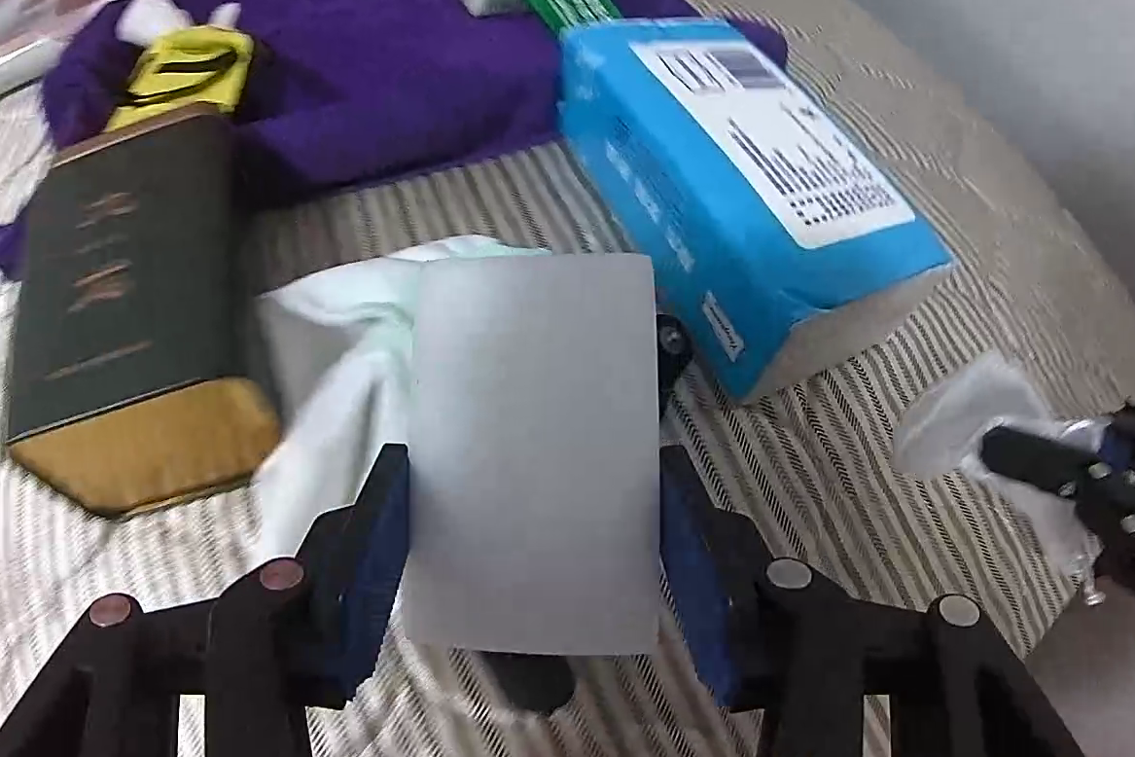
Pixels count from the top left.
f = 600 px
[request] closer to camera: the purple cloth at (464, 104) or the white foam block at (534, 354)?
[reply] The white foam block
[request] Measured side to side, is the white foam block at (534, 354) larger than 8.2 cm?
[reply] No
